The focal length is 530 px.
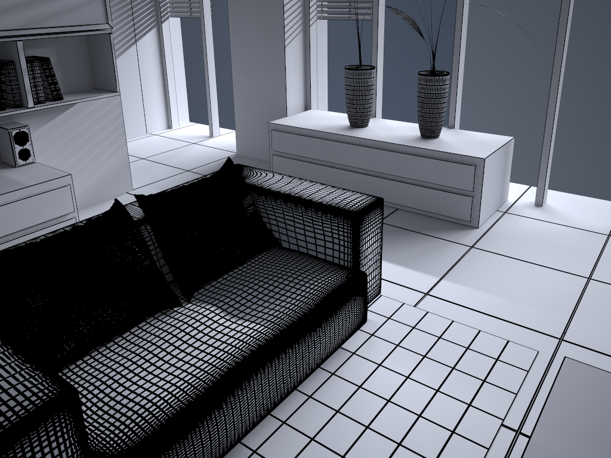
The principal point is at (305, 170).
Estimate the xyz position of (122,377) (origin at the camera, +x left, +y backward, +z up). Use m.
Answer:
(0.55, -1.59, -0.62)

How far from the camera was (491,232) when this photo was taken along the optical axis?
3.17 m

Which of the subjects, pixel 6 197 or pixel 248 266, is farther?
pixel 6 197

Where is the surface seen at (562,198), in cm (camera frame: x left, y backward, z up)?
(-179, -366, -19)

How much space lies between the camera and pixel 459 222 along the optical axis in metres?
3.29

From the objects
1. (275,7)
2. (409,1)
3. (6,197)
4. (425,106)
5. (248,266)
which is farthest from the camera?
(409,1)

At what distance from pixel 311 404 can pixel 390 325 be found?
580 millimetres

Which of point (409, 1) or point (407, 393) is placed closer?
point (407, 393)

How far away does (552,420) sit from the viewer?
1.28m

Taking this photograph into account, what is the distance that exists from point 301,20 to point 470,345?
9.60ft

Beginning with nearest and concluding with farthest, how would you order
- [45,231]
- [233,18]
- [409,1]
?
[45,231] → [233,18] → [409,1]

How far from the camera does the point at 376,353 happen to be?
2.13 meters

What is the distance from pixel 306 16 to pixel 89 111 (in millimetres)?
1838

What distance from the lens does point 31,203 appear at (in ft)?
9.09

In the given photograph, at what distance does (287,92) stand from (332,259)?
2298 millimetres

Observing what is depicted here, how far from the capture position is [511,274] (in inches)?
106

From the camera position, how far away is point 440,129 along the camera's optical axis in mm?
3487

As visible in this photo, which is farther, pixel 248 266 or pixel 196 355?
pixel 248 266

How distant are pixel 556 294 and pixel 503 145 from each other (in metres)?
1.12

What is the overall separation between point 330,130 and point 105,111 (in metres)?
1.58

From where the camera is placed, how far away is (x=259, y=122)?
4.52 m

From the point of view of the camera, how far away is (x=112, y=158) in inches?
149

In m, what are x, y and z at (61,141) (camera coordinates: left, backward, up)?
(1.60, -3.44, 0.19)
